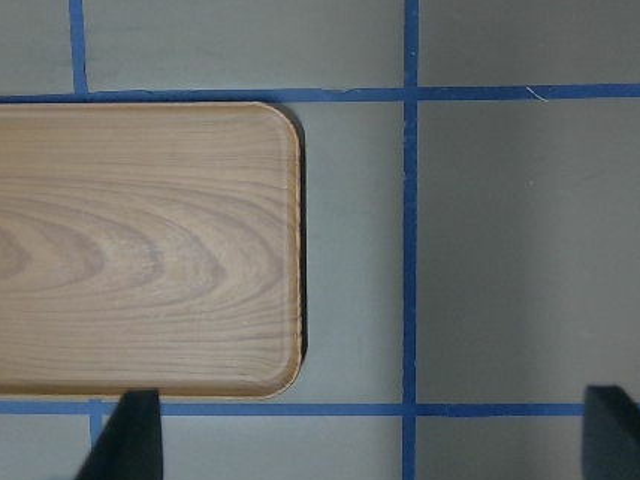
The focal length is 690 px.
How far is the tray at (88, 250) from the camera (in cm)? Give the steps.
Physical size ~ 22.3 cm
Edge pixels: (93, 105), (93, 394)
Size in pixels = 394 - 105 = 289 px
Depth = focal length * physical size / size in pixels = 690 * 22.3 / 289 = 53.2 cm
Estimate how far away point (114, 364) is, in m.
0.54
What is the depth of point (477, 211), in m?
0.51
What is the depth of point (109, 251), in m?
0.53
